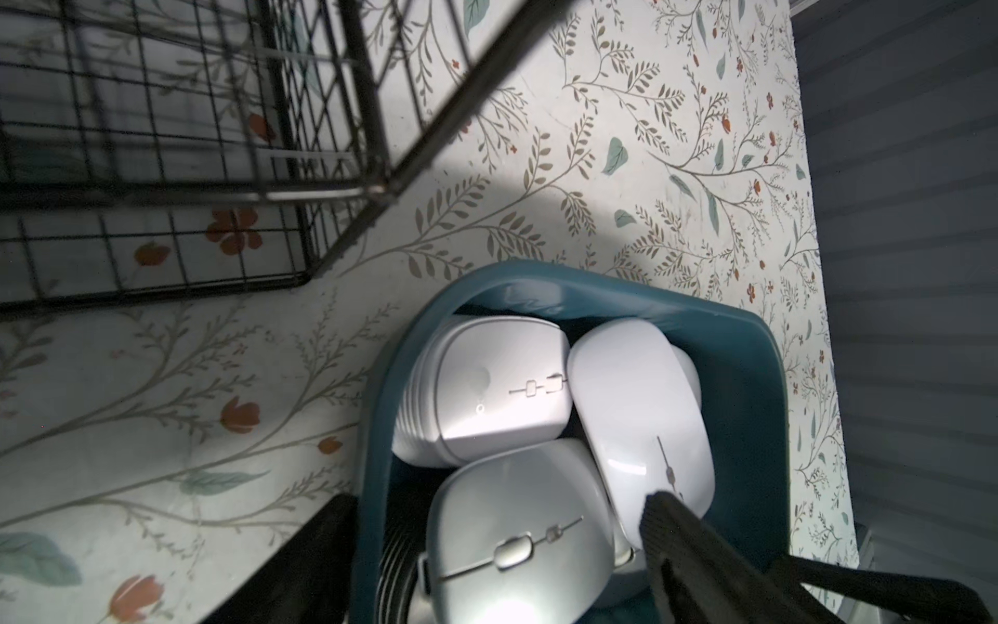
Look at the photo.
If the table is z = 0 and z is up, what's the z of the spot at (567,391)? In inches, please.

About 1.8 inches

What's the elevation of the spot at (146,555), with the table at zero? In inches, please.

About 0.0 inches

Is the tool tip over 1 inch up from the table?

Yes

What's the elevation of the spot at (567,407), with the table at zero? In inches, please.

About 1.8 inches

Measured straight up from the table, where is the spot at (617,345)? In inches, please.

About 2.0 inches

